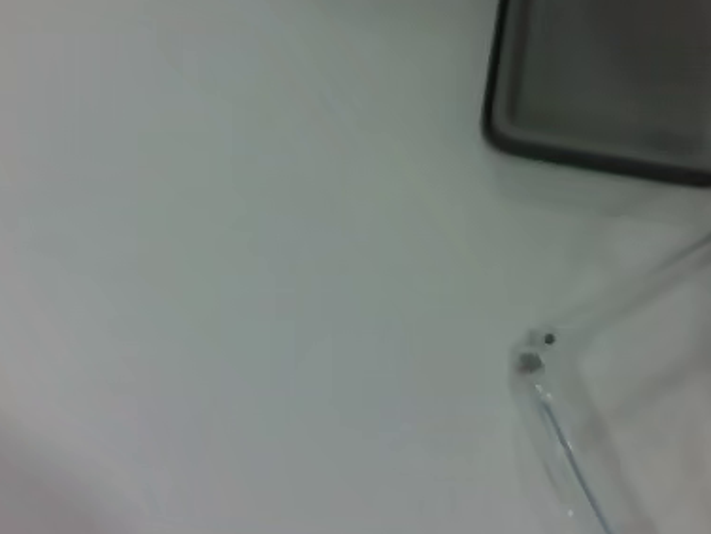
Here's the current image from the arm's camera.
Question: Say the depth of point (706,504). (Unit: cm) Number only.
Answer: 29.4

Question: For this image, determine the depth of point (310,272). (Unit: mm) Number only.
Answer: 298

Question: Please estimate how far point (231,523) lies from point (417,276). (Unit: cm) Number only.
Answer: 7.9

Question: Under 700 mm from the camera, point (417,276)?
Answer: Yep

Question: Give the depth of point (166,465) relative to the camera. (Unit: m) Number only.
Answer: 0.292

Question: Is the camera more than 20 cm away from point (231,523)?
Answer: Yep

